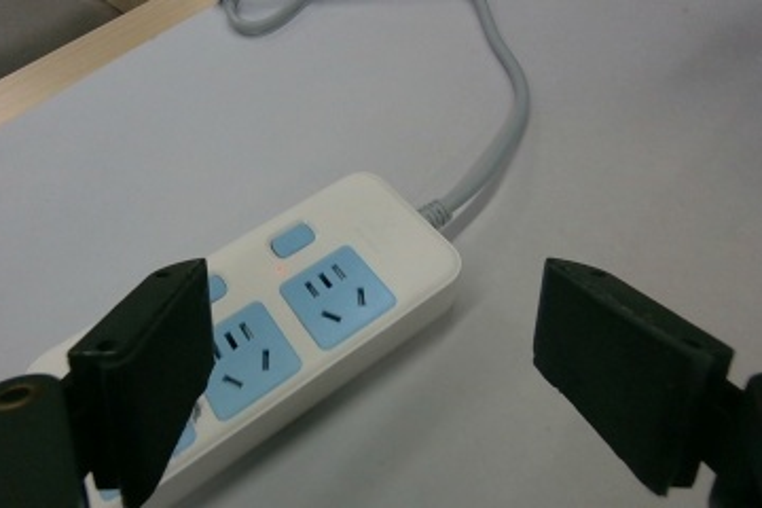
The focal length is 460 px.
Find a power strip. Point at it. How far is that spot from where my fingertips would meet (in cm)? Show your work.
Where the fingertips would meet: pixel (377, 284), depth ≈ 11.4 cm
Power strip: pixel (333, 280), depth ≈ 18.1 cm
Ahead = object depth - fingertip depth = 18.1 - 11.4 = 6.7 cm
Right of the fingertips ≈ -1.2 cm
Down from the fingertips ≈ 0.3 cm
Distance = sqrt(ahead^2 + right^2 + down^2) = sqrt(6.7^2 + (-1.2)^2 + 0.3^2) = 6.8 cm
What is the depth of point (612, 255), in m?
0.213
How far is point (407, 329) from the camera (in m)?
0.179
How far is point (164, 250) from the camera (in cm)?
23.6
